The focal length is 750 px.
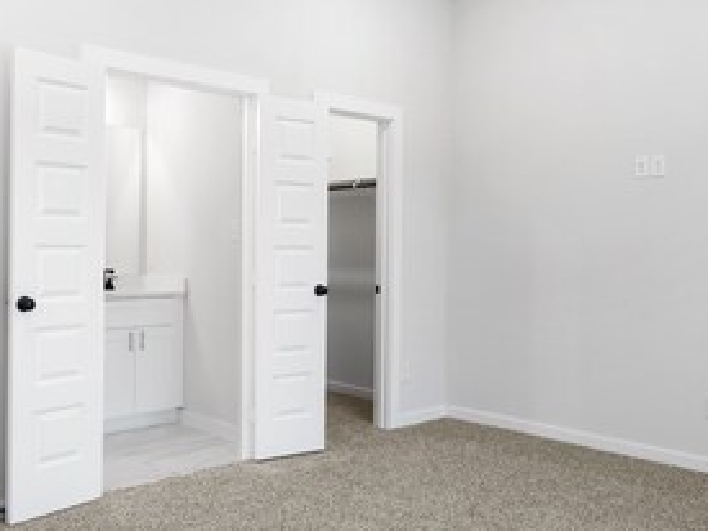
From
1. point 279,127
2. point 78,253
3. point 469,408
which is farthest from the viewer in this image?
point 469,408

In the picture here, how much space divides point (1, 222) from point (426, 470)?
243 cm

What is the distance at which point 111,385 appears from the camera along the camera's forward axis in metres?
4.61

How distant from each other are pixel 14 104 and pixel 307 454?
2.42 meters

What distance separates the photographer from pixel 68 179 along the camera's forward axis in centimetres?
323

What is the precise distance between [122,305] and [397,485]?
2.10m

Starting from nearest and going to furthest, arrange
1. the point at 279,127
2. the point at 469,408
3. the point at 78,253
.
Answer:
the point at 78,253 → the point at 279,127 → the point at 469,408

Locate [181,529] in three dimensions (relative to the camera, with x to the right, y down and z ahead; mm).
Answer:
(-719, 1088, 3079)

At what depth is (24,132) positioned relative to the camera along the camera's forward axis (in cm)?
308

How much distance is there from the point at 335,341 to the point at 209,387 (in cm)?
165

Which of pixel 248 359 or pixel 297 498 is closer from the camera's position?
pixel 297 498

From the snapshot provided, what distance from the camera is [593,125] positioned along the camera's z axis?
179 inches

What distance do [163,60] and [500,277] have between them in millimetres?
2557

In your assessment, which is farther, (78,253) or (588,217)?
(588,217)

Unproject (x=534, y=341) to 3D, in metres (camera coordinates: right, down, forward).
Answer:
(1.13, 0.48, 4.81)

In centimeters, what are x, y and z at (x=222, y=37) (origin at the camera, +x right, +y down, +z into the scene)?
(-71, -122, 396)

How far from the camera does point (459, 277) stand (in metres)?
5.18

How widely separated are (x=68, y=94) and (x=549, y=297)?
3055 mm

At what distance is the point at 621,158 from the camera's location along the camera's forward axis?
4.43m

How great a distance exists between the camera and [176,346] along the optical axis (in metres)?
4.95

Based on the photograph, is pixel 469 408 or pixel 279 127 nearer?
pixel 279 127

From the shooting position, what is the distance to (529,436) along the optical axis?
15.6ft

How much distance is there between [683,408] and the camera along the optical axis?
4191 millimetres
